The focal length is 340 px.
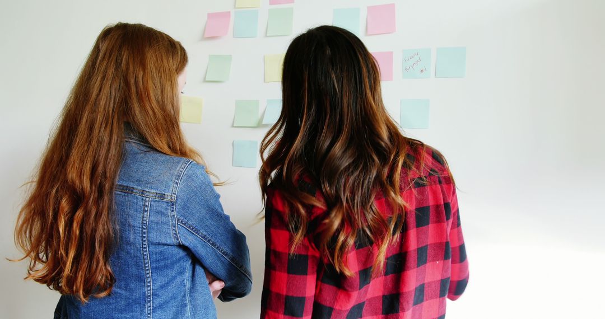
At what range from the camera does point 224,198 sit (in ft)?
4.25

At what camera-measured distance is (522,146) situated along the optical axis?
39.5 inches

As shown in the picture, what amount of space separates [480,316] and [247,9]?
1.30 metres

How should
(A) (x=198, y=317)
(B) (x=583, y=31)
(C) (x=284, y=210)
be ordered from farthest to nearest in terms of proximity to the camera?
1. (B) (x=583, y=31)
2. (A) (x=198, y=317)
3. (C) (x=284, y=210)

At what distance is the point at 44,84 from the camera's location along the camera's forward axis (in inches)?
58.4

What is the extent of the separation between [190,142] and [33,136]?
78cm

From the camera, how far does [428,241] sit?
2.23 feet

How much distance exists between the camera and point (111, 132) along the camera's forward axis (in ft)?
2.25

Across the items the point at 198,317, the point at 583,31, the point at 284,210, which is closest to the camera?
the point at 284,210

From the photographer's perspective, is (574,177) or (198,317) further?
(574,177)

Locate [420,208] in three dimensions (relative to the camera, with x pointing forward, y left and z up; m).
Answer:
(0.66, -0.23, -0.09)

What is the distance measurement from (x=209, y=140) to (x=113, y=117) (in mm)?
603

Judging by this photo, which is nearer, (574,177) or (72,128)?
(72,128)

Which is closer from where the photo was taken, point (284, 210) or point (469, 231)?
point (284, 210)

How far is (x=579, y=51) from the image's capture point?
95 centimetres

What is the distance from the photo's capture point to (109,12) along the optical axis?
1416 mm

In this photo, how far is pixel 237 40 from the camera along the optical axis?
4.12ft

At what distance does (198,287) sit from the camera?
787 mm

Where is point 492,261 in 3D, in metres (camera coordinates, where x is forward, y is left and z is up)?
(1.06, -0.59, -0.31)

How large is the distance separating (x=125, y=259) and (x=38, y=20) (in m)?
1.37

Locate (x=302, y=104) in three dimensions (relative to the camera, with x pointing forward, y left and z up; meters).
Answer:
(0.66, 0.00, 0.11)

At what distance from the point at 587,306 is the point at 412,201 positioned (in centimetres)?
79

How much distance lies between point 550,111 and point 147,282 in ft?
3.73
